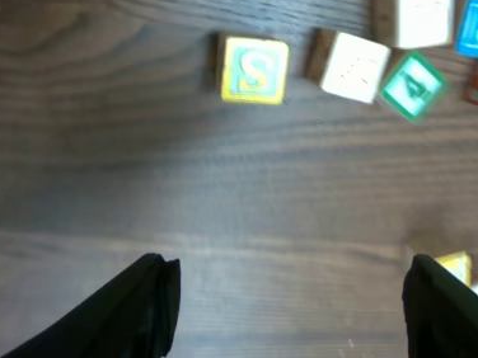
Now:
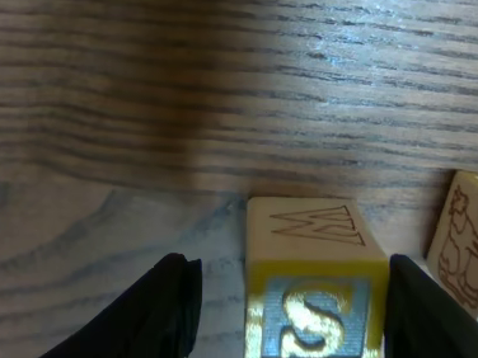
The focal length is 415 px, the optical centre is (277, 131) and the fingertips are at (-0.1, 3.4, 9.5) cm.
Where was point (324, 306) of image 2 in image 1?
[259, 66]
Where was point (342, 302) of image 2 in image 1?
[267, 64]
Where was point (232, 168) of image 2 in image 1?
[209, 15]
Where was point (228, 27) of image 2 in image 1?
out of view
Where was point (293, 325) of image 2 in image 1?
[244, 75]
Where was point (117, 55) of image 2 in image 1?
out of view
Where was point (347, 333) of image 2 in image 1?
[269, 79]
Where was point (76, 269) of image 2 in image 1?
[119, 68]
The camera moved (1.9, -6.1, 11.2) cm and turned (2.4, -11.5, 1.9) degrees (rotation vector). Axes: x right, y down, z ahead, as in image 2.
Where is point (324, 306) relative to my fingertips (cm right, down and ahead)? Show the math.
In image 1: (259, 66)
Lens distortion: small
Without the rotation = (259, 66) rotated by (-2.4, 11.5, -1.9) degrees = (341, 82)
Parallax in y = 82 - 306 = -224 px
Pixels from centre = 82 - 131 = -49 px
Depth = (focal length * move down - pixels from centre * move ahead) / parallax = (415 * (-6.1) - (-49) * 11.2) / (-224) = (-2531.5 - (-548.8)) / (-224) = -1982.7 / (-224) = 8.9 cm
Right of the camera = (x - centre x) * depth / focal length = (324 - 277) * 8.9 / 415 = 1.0 cm
Down from the camera = (y - centre y) * depth / focal length = (306 - 131) * 8.9 / 415 = 3.8 cm
From the fingertips = (right, down, depth) - fingertips = (1.0, 3.8, 8.9) - (-0.1, 3.4, 9.5) = (1.1, 0.4, -0.6) cm
Would closing now pinch that exact spot? yes
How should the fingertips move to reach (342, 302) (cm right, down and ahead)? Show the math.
In image 1: (267, 64)
Lens distortion: small
Without the rotation = (267, 64) rotated by (-2.4, 11.5, -1.9) degrees = (349, 80)
Parallax in y = 80 - 302 = -222 px
Pixels from centre = 80 - 131 = -51 px
Depth = (focal length * move down - pixels from centre * move ahead) / parallax = (415 * (-6.1) - (-51) * 11.2) / (-222) = (-2531.5 - (-571.2)) / (-222) = -1960.3 / (-222) = 8.8 cm
Right of the camera = (x - centre x) * depth / focal length = (342 - 277) * 8.8 / 415 = 1.4 cm
Down from the camera = (y - centre y) * depth / focal length = (302 - 131) * 8.8 / 415 = 3.6 cm
From the fingertips = (right, down, depth) - fingertips = (1.4, 3.6, 8.8) - (-0.1, 3.4, 9.5) = (1.5, 0.2, -0.7) cm
Would closing now pinch that exact spot? yes
